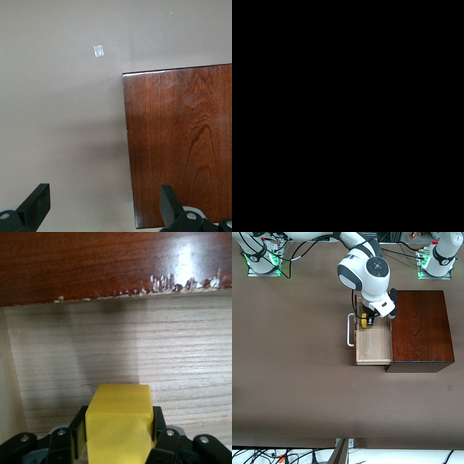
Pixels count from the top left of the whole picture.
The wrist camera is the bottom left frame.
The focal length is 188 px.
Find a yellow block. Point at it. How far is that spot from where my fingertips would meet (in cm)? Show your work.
Where the fingertips would meet: at (122, 416), depth ≈ 16.4 cm
Yellow block: at (119, 423), depth ≈ 13.1 cm
Ahead = object depth - fingertip depth = 13.1 - 16.4 = -3.3 cm
Right of the fingertips ≈ 0.0 cm
Down from the fingertips ≈ -0.7 cm
Distance = sqrt(ahead^2 + right^2 + down^2) = sqrt((-3.3)^2 + 0.0^2 + (-0.7)^2) = 3.4 cm
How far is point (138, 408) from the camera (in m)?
0.14
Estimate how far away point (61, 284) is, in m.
0.11
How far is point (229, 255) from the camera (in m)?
0.10
